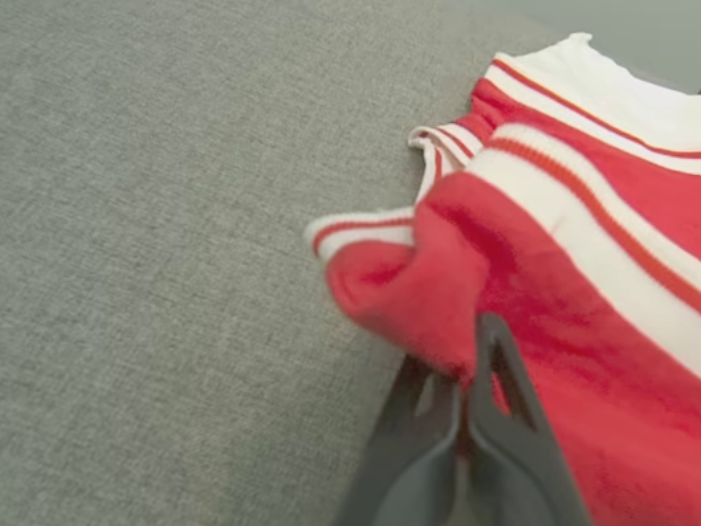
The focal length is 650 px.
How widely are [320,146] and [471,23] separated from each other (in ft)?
0.508

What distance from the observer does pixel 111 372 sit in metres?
0.155

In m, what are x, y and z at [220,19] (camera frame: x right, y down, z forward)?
(-0.050, -0.096, 0.269)

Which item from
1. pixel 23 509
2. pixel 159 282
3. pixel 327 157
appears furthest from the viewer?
pixel 327 157

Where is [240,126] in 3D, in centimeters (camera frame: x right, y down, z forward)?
(-3.5, -4.5, 22.3)

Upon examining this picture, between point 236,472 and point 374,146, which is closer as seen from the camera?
point 236,472

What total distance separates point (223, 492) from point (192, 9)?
0.198 m

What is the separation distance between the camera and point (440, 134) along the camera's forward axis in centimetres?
23.8

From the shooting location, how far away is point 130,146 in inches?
8.05

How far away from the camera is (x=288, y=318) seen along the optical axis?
17.4cm

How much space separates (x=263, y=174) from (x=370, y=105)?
0.063 meters

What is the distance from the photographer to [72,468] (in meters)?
0.140

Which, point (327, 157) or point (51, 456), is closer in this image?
point (51, 456)

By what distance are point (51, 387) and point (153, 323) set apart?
2.6cm

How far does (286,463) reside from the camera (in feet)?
0.488

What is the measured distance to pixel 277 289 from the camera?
0.180 m

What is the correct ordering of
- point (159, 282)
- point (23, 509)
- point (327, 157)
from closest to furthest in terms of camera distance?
point (23, 509) → point (159, 282) → point (327, 157)

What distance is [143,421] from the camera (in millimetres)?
149

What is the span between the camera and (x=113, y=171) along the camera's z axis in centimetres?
19.6

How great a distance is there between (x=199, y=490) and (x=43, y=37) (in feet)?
0.553

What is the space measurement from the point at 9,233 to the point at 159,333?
47 millimetres

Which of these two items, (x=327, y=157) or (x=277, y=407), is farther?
(x=327, y=157)

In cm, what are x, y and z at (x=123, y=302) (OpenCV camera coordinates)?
(-5.5, 1.0, 16.7)
